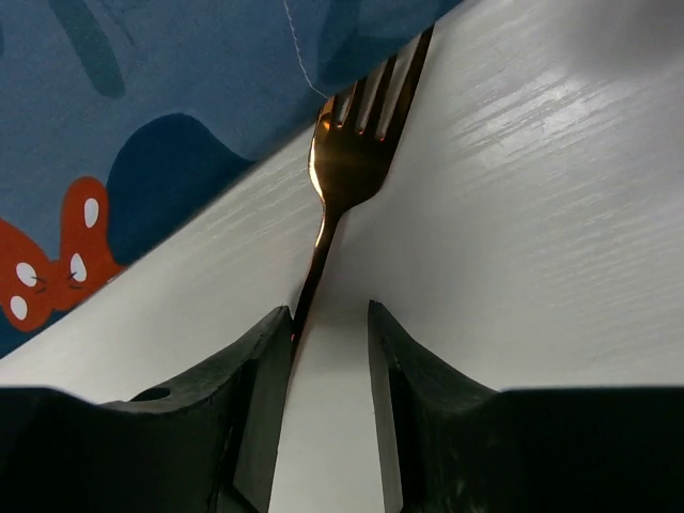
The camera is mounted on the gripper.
Let me know whether the fork at pixel 344,160 is farther from the camera than 0.19 m. True or false?

False.

checking depth order, point 282,452 or point 438,251 nearer the camera?

point 438,251

Guess how far point 155,164 is from the lens. (in meters)

0.128

